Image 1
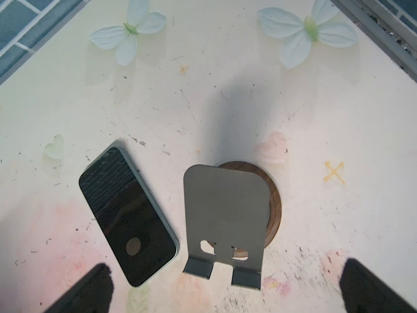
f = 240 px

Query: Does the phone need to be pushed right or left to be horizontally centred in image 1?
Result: right
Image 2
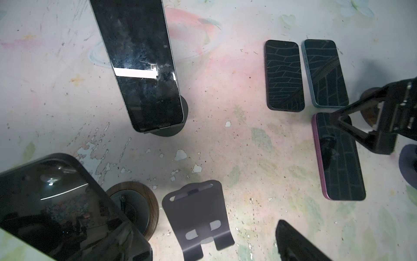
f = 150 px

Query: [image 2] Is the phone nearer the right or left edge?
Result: right
